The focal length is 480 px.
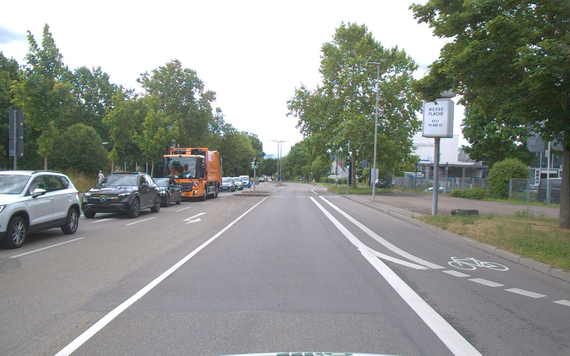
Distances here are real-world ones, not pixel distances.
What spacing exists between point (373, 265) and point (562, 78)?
7.24m

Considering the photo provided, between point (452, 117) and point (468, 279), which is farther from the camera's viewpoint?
point (452, 117)

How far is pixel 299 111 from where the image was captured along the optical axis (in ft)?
163

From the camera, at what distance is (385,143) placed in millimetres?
48494

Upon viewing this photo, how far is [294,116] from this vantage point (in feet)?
164

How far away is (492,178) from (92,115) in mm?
41054

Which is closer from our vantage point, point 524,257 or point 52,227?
point 524,257

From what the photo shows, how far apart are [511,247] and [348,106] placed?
4023cm

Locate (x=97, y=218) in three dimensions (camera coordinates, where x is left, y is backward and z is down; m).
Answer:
(6.90, -17.20, 1.50)

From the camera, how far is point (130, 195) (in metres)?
17.4

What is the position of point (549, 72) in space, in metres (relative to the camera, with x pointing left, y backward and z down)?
(-5.34, -9.86, -2.01)

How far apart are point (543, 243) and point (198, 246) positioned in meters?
6.99

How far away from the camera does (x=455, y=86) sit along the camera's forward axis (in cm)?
1325

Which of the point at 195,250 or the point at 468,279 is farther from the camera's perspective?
the point at 195,250

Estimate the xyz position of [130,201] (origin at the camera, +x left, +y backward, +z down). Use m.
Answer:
(5.73, -17.27, 0.92)

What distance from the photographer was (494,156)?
132 ft

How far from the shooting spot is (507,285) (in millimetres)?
6882

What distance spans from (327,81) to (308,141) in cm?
646

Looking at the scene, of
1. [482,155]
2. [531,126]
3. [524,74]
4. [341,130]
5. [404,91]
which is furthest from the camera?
[404,91]

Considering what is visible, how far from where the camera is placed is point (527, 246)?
941cm

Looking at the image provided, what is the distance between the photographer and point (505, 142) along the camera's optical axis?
38071 mm

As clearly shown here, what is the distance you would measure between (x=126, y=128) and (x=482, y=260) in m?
25.7

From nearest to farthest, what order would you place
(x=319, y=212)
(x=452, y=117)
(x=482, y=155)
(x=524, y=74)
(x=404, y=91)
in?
(x=524, y=74) → (x=452, y=117) → (x=319, y=212) → (x=482, y=155) → (x=404, y=91)
